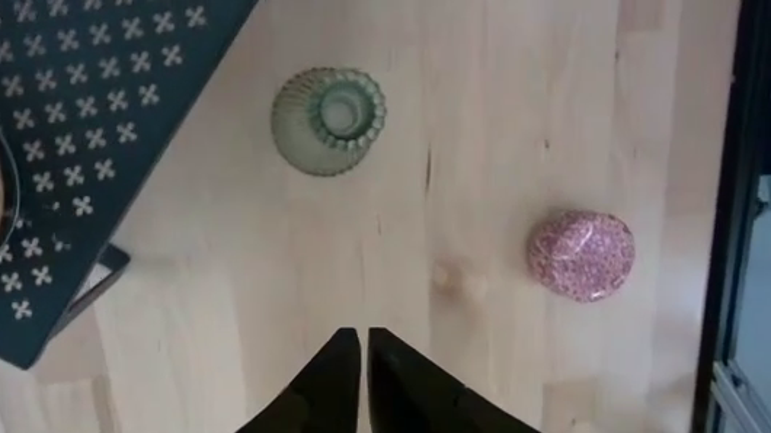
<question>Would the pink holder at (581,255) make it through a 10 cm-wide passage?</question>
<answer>Yes</answer>
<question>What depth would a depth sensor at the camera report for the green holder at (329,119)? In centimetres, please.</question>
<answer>23.0 cm</answer>
